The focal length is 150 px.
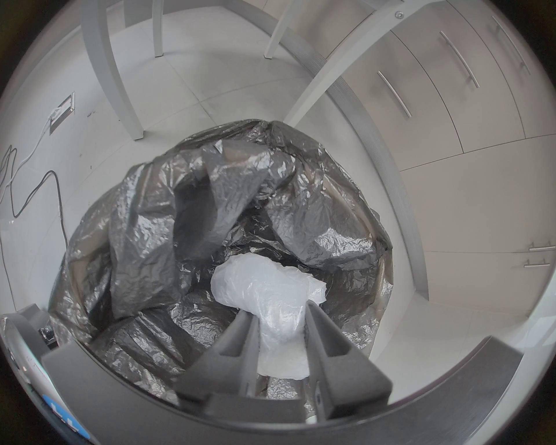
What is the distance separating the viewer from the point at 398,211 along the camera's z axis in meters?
0.552

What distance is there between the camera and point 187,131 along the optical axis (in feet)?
0.866

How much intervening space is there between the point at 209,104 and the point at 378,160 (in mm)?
607

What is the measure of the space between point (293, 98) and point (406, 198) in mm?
549

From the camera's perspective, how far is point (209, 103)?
0.932 ft

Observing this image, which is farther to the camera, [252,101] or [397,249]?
[397,249]

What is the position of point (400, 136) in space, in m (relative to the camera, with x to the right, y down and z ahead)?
(0.377, -0.265, 0.343)

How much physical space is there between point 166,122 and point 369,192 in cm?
65.4

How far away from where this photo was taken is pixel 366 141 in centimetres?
49.1

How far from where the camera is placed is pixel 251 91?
1.095ft

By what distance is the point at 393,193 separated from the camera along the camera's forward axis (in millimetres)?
529

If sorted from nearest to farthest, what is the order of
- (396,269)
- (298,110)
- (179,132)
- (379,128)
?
1. (179,132)
2. (298,110)
3. (379,128)
4. (396,269)

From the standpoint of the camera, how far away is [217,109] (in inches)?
11.53

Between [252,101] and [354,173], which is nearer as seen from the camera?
[252,101]

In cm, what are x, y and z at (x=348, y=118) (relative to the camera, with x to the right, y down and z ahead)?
(27.6, -40.7, 48.4)

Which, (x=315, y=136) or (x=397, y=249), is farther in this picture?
(x=397, y=249)

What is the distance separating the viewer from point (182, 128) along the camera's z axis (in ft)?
0.850

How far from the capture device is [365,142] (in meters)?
0.496

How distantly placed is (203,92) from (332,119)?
1.392ft

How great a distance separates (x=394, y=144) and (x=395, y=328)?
91.3 cm

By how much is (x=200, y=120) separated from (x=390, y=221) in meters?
0.754

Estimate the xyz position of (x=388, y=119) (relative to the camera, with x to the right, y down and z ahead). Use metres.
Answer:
(0.338, -0.315, 0.337)

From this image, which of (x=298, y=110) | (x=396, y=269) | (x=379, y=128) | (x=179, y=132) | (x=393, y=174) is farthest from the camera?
(x=396, y=269)
